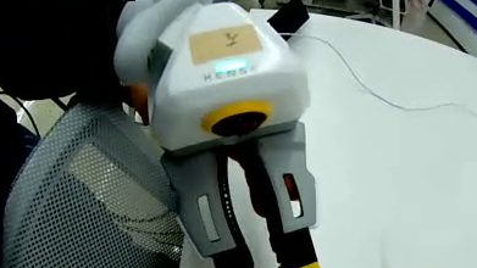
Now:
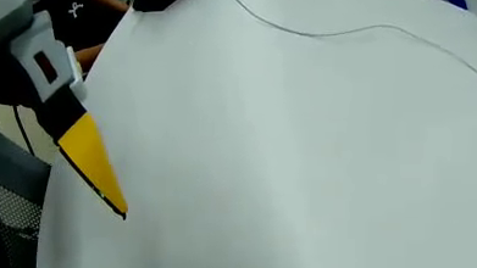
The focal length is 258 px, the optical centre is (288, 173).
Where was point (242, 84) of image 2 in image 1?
[359, 147]
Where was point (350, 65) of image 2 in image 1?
[428, 139]
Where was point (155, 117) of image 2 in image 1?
hidden
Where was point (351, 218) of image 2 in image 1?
[425, 250]
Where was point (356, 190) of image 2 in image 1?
[429, 233]
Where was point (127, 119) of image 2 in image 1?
hidden
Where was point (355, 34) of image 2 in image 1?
[431, 110]
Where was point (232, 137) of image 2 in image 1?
[357, 188]
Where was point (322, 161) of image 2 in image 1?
[411, 212]
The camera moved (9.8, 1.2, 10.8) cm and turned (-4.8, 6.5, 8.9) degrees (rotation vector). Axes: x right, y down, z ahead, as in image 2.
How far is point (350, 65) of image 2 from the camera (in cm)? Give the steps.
In image 1: (428, 139)
Lens distortion: too large to triangulate
Depth ≈ 28.6 cm
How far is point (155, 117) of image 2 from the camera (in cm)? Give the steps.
In image 1: hidden, so can't triangulate
Depth ≈ 21.7 cm
